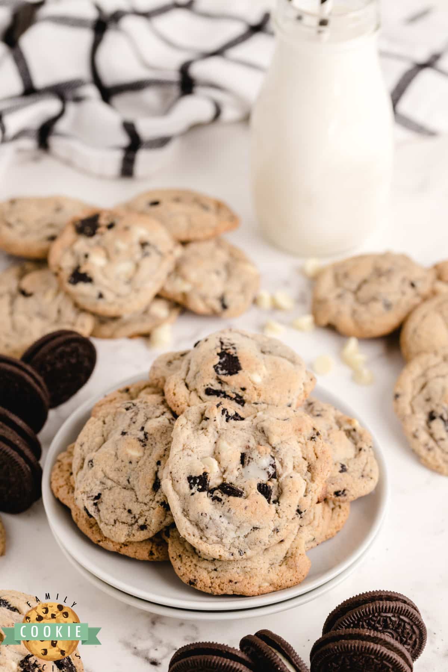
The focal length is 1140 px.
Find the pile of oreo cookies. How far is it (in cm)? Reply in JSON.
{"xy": [218, 466], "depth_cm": 55.7}
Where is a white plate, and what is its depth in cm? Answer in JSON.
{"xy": [163, 573], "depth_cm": 57.3}
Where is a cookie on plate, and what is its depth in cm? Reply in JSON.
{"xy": [242, 476], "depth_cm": 55.4}
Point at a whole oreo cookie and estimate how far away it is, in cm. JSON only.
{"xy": [381, 618], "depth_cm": 54.4}
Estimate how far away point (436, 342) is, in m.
0.71
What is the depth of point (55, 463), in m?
0.61
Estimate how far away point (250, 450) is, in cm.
56.0
